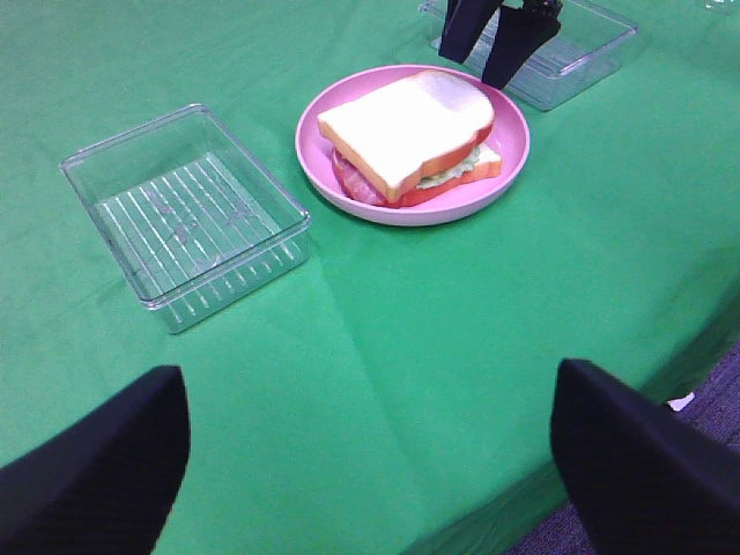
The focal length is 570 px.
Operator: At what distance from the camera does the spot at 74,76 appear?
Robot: 0.654m
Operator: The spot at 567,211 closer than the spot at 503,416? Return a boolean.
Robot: False
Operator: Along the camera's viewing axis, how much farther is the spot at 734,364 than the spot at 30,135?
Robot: 0.589m
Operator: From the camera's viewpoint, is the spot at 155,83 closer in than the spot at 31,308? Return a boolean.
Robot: False
